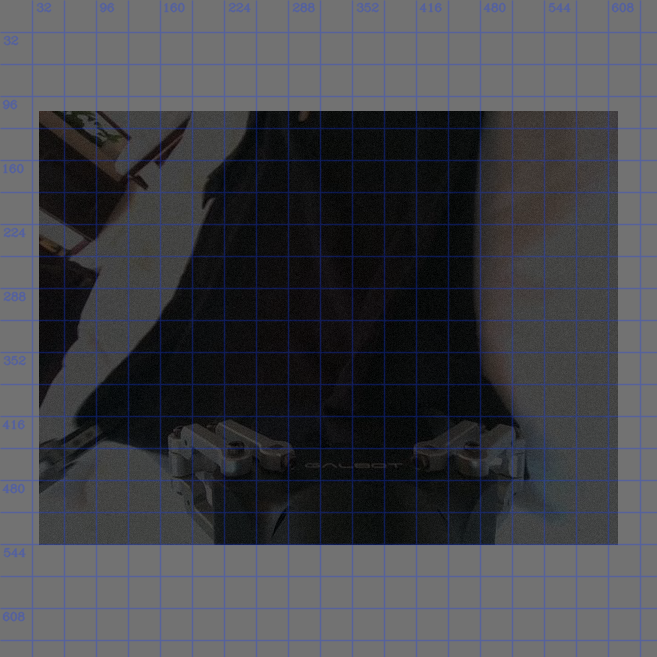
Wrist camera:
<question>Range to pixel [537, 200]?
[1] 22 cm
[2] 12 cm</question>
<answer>1</answer>
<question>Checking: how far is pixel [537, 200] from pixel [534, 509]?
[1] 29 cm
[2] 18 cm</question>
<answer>2</answer>
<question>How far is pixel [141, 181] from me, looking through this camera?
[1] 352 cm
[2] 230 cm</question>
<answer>1</answer>
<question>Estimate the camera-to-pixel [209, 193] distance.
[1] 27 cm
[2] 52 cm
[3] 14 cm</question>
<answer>2</answer>
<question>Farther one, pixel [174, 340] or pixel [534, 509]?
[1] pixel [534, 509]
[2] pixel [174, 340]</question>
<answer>2</answer>
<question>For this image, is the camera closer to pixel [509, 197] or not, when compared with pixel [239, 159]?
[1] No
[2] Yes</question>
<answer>2</answer>
